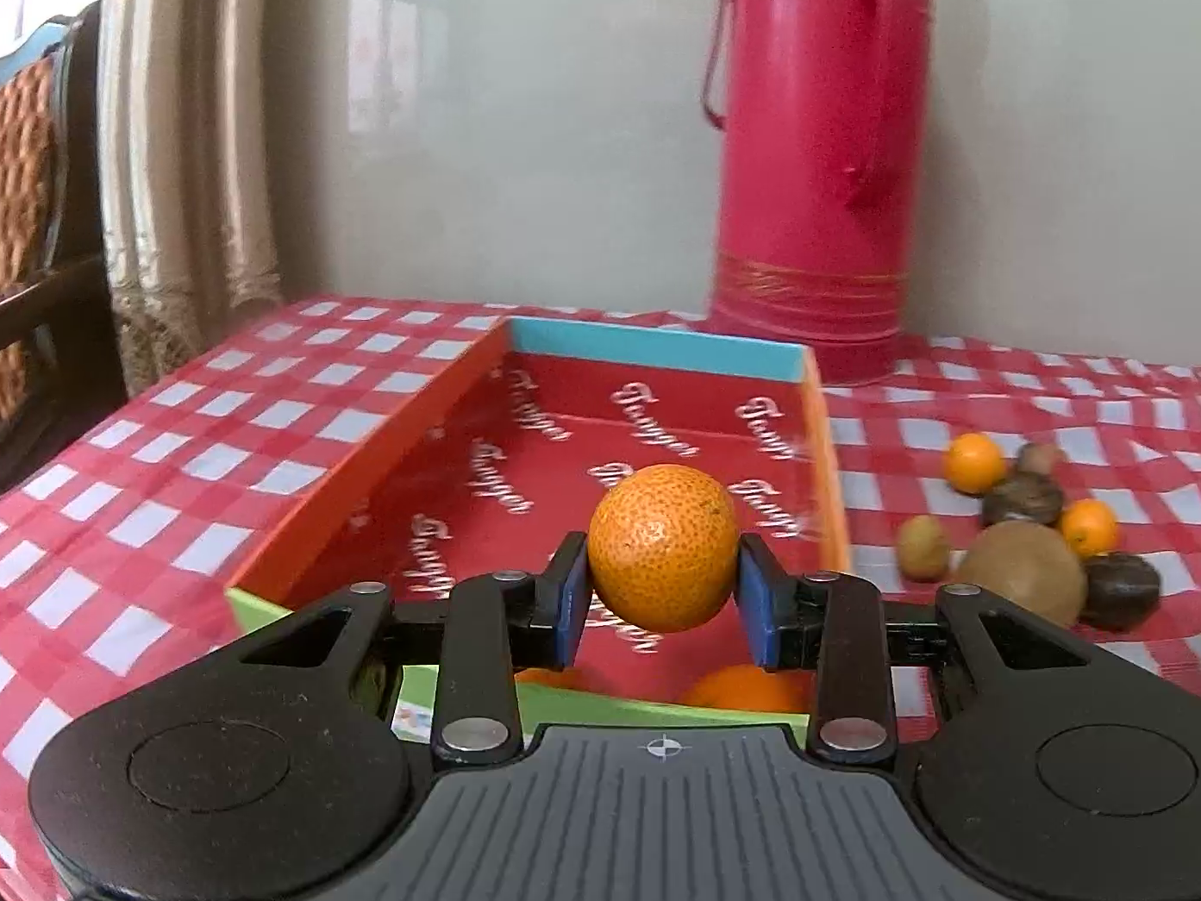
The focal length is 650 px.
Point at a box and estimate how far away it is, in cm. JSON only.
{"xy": [503, 457], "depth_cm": 32.7}
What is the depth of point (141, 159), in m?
0.428
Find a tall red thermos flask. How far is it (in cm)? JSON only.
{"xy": [825, 1], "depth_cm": 33.4}
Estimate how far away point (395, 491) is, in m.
0.241
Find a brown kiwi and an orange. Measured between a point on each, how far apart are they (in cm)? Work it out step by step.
Brown kiwi: pixel (1021, 561), depth ≈ 20.2 cm
Orange: pixel (662, 534), depth ≈ 13.0 cm
Difference across the image ≈ 13.3 cm
Depth difference = 20.2 - 13.0 = 7.2 cm
Distance = √(difference across the image² + depth difference²) = √(13.3² + 7.2²) = 15.1 cm
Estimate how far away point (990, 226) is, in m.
0.519
